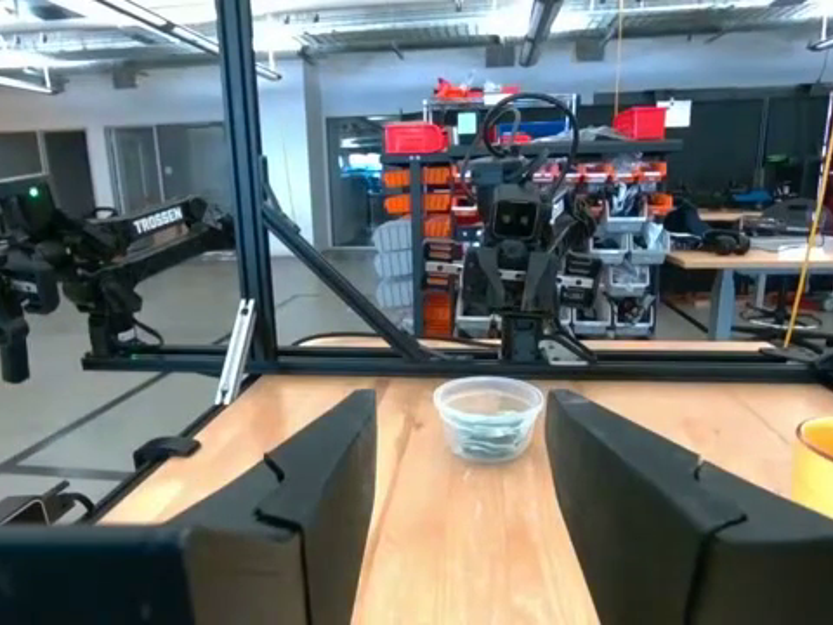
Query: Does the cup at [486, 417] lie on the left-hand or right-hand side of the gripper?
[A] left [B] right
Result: [B] right
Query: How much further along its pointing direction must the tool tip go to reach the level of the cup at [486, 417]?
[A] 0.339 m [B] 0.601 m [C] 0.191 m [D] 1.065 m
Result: [A] 0.339 m
